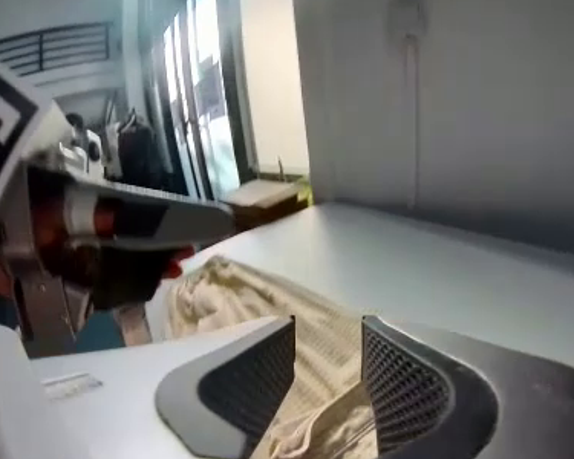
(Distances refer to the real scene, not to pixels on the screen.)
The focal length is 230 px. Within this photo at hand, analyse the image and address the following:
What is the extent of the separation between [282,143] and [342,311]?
1.169 metres

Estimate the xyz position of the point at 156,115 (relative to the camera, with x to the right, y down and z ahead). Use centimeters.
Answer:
(-185.7, -151.2, 286.6)

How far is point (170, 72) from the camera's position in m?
2.152

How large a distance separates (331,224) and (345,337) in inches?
15.03

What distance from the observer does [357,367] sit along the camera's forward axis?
0.237 m

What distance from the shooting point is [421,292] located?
1.046 feet

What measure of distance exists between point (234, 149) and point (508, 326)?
1759 millimetres

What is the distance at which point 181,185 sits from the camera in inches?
115.32

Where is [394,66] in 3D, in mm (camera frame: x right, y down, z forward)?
(263, -423, 466)

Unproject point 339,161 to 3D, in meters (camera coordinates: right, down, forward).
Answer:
(0.167, -0.223, 0.719)

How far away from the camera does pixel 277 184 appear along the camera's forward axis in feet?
2.893

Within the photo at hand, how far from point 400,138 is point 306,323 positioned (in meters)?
0.517

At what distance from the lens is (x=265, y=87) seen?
1241 mm

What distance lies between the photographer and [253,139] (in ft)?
5.045

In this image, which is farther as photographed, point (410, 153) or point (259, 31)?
point (259, 31)

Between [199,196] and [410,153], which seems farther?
[199,196]

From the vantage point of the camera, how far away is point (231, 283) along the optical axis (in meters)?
0.420

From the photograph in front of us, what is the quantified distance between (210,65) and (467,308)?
208.8 centimetres

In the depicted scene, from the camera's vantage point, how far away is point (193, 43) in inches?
64.45

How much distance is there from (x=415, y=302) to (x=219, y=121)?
187.7 centimetres

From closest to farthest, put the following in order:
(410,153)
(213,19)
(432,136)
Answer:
(432,136) < (410,153) < (213,19)

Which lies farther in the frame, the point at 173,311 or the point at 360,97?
the point at 360,97

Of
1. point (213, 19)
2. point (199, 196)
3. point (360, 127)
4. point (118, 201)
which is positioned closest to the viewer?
point (118, 201)
